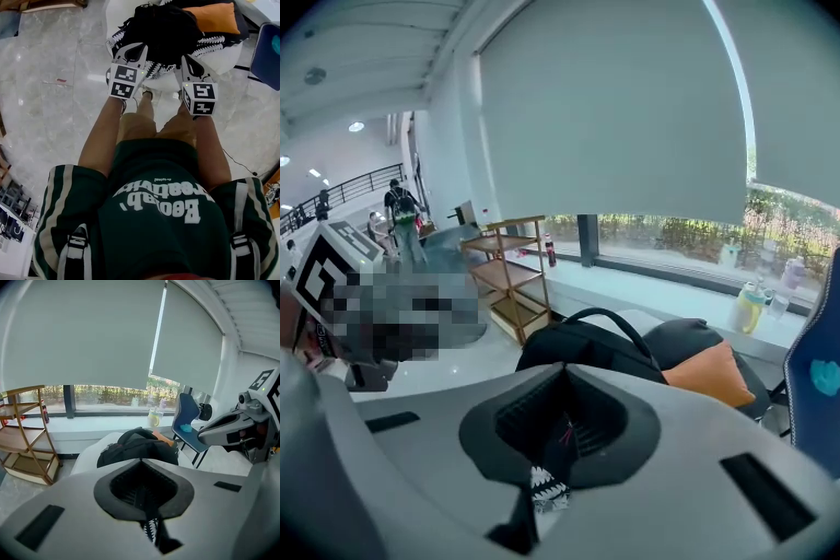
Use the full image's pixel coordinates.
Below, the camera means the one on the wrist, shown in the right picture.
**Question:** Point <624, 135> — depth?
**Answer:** 64.5 cm.

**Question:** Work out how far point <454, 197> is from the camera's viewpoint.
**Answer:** 175.9 cm.

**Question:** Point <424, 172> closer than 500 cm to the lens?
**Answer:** Yes.

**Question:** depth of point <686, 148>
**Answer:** 50.6 cm.

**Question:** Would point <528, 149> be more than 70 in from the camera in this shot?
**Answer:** No.

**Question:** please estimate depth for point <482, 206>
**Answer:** 154.3 cm.

